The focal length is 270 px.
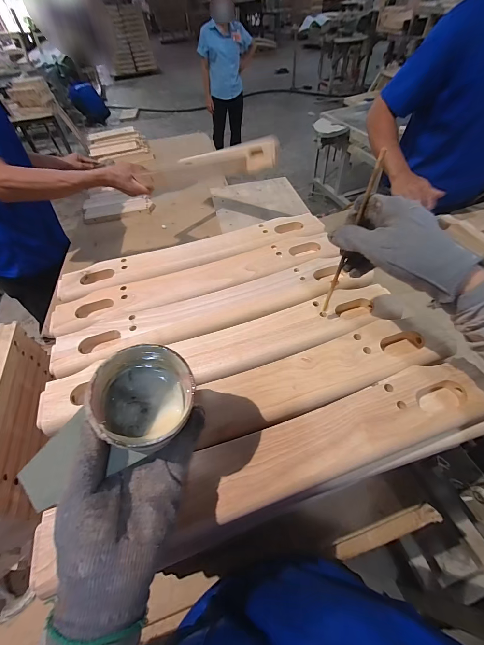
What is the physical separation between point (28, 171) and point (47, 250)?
12.37 inches

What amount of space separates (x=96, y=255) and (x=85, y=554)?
1.03m

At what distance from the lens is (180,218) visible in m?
1.13

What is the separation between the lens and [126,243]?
105.1 centimetres

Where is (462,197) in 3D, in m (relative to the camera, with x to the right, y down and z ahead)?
(0.797, -0.454, 0.995)

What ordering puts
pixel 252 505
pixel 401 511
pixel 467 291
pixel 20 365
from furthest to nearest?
pixel 401 511 → pixel 20 365 → pixel 252 505 → pixel 467 291

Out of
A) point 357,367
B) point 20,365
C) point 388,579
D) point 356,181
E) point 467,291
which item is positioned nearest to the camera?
point 467,291

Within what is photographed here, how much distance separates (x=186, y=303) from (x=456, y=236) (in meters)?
0.93

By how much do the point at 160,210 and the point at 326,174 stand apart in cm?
181.2

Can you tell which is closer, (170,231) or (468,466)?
(468,466)

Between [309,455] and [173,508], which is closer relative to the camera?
[173,508]

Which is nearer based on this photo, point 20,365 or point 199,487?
point 199,487

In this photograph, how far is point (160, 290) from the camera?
1.472ft

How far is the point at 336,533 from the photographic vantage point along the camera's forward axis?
47.0cm

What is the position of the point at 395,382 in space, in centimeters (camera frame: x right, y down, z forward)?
(18.0, 7.0, 32.3)

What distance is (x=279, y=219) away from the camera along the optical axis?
55.4 centimetres

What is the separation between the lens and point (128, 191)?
769mm

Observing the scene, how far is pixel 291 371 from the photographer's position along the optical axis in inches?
13.35

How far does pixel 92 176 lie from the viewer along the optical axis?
71.8 centimetres

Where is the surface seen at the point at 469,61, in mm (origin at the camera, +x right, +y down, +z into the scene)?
(605, -697, 732)

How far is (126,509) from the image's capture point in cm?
21.4

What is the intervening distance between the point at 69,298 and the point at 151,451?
328 millimetres

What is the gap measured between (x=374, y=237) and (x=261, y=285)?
204 millimetres
